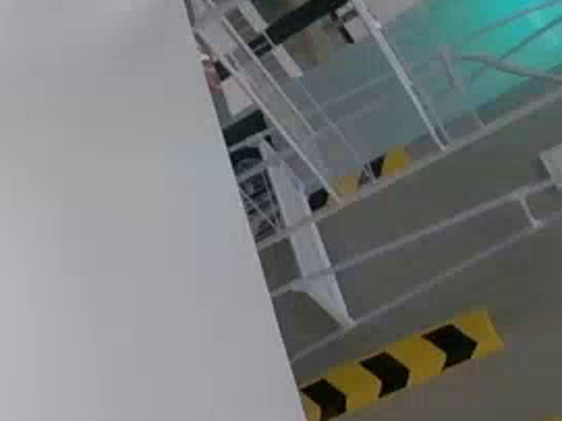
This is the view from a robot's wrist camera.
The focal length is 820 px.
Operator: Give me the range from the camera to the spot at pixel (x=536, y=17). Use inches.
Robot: 99.6
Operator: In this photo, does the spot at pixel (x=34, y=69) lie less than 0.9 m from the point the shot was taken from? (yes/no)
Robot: yes
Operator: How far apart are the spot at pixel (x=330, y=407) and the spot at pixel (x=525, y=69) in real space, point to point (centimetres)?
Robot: 111.9
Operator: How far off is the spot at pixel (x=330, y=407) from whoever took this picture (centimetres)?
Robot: 236.0
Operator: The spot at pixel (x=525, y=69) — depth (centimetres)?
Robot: 251.7
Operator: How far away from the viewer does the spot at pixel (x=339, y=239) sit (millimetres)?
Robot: 2580
